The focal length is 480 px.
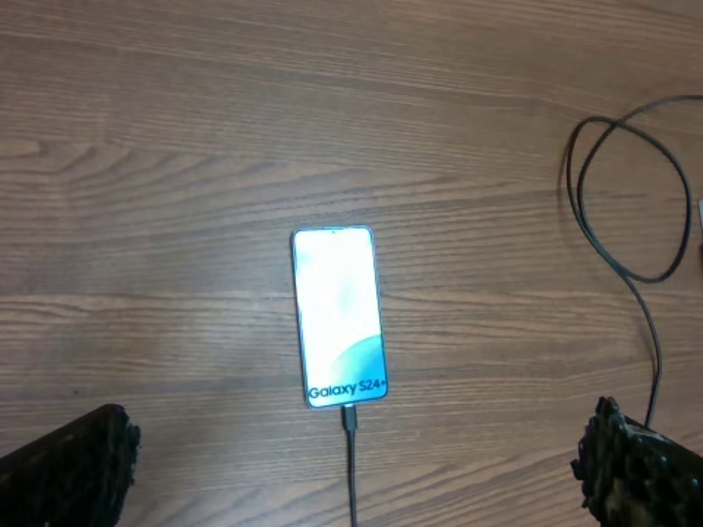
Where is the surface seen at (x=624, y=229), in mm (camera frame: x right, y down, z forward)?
(323, -41, 550)

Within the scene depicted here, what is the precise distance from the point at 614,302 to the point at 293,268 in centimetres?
36.6

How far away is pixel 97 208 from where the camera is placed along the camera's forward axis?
1.285 ft

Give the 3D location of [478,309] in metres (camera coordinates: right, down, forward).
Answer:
(0.128, 0.047, 0.479)

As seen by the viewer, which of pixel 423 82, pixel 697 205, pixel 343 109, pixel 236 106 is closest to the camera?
pixel 236 106

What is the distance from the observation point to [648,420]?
52.0 centimetres

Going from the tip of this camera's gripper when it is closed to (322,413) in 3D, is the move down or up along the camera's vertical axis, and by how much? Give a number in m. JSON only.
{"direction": "down", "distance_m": 0.098}

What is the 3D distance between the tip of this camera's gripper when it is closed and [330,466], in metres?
0.352

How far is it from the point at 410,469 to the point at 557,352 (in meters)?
0.200

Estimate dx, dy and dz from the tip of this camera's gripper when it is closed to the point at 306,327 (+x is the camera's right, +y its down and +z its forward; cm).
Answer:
(-4.1, 2.2, 32.4)

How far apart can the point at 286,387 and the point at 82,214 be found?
0.717 ft

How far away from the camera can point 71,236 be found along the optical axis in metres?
0.383

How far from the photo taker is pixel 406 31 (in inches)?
19.71

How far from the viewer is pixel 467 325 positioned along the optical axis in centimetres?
47.3

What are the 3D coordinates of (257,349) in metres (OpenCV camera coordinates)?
(-0.081, 0.074, 0.412)

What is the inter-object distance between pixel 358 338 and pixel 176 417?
16.3 cm

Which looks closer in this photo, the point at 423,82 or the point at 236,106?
the point at 236,106

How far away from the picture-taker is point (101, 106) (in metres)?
0.403

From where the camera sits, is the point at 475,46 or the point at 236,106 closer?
the point at 236,106

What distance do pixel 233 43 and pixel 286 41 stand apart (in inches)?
1.97

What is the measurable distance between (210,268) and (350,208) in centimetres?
14.0

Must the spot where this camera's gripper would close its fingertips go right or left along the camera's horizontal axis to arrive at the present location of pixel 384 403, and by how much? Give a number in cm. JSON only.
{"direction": "right", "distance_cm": 2.9}

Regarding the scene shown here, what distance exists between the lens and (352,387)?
1.384ft

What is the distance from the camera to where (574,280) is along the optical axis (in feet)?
1.700

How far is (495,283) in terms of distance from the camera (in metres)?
0.489

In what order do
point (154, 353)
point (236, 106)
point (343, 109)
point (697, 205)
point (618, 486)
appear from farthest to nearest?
point (697, 205) > point (343, 109) > point (236, 106) > point (154, 353) > point (618, 486)

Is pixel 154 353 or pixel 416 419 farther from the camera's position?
pixel 416 419
